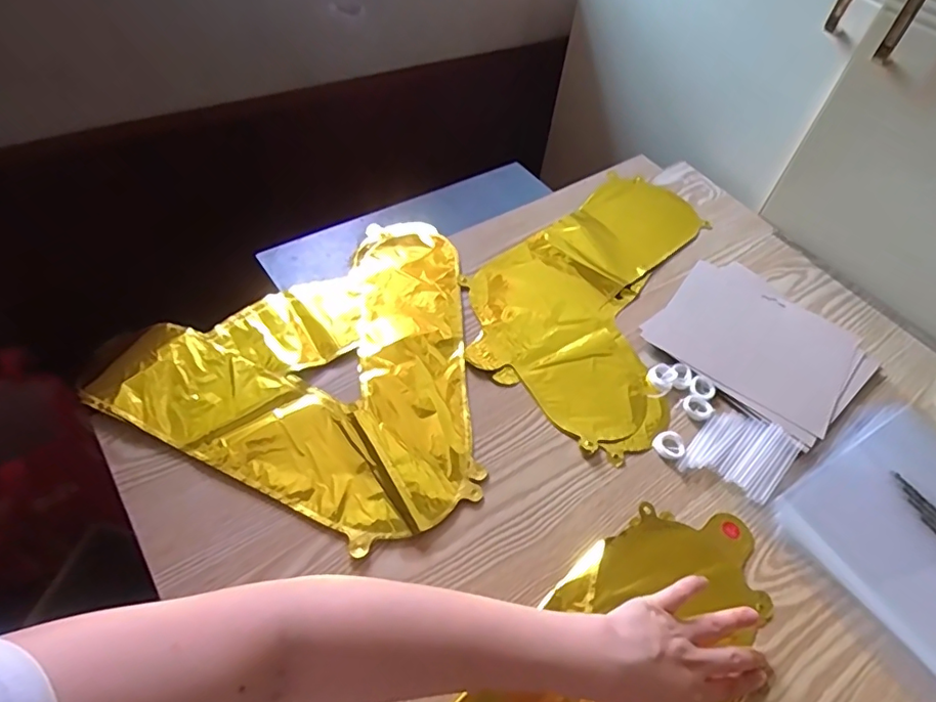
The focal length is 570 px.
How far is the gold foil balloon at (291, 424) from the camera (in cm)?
57.1
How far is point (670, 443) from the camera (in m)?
0.527
